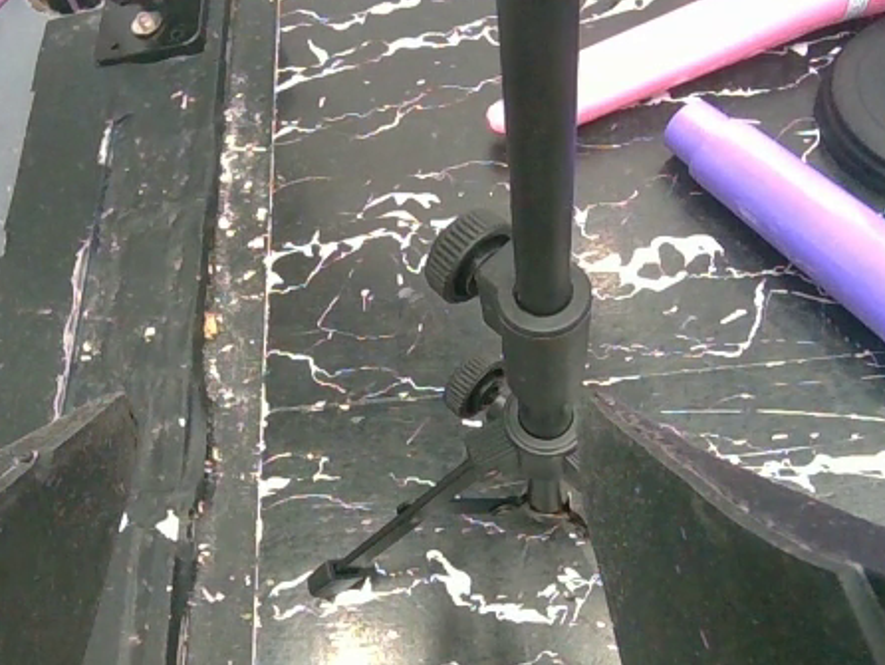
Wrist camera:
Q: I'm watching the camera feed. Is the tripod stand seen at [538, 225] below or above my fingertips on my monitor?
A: Above
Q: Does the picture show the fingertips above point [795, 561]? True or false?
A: True
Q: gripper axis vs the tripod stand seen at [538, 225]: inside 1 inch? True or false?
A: False
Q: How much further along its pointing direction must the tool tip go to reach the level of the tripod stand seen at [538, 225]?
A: About 2 centimeters
